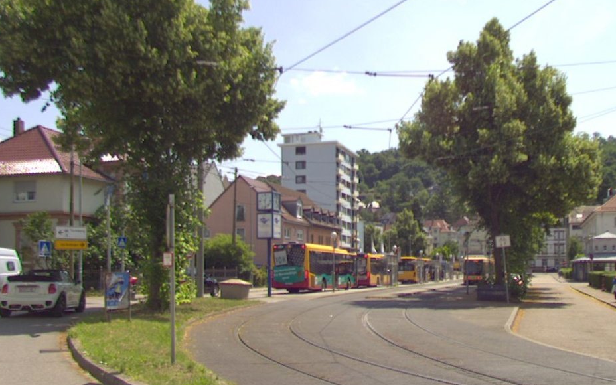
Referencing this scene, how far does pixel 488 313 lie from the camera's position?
72.4ft

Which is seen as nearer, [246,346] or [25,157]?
[246,346]

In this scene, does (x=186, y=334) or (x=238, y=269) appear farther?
(x=238, y=269)

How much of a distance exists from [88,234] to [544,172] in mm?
27794

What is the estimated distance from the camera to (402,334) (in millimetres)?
14895

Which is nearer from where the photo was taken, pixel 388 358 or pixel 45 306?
pixel 388 358

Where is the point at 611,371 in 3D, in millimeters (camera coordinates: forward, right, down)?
(9316, 4486, 2553)

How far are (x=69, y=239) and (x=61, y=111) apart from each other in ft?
44.0

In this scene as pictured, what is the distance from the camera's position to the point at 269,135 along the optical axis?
1022 inches

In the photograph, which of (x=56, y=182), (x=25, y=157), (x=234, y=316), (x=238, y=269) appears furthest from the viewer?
(x=238, y=269)

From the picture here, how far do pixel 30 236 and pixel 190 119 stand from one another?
20.6 m

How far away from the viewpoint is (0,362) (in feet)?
33.9

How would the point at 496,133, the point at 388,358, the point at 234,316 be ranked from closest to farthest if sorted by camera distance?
the point at 388,358, the point at 234,316, the point at 496,133

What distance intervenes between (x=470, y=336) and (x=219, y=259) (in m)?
44.0

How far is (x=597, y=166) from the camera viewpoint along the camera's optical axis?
106ft

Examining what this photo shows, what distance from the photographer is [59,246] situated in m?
36.8

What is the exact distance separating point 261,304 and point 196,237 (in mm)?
5629

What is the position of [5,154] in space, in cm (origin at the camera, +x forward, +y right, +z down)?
(4608, -2006, -235)

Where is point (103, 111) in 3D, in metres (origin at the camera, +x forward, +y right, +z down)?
(20.15, -5.93, -2.27)

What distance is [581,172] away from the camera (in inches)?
1186

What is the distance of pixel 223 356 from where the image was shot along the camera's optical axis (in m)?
11.5

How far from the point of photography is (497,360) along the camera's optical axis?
34.7ft

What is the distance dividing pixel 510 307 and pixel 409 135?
1287 centimetres
